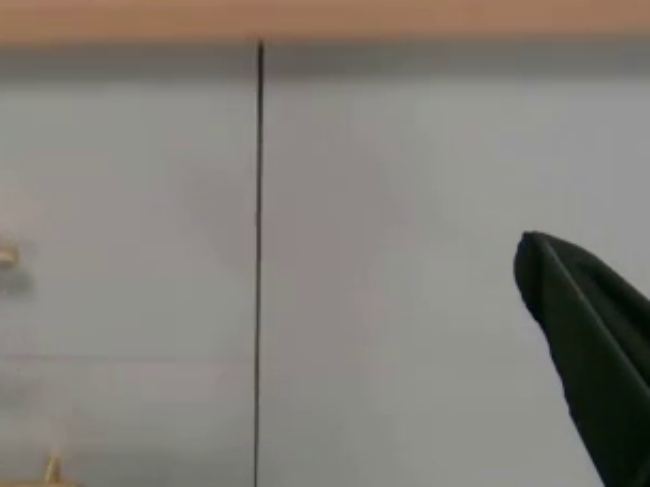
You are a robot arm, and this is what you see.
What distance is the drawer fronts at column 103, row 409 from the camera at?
450 millimeters
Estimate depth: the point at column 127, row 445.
477 millimeters
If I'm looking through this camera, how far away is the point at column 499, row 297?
410 millimeters
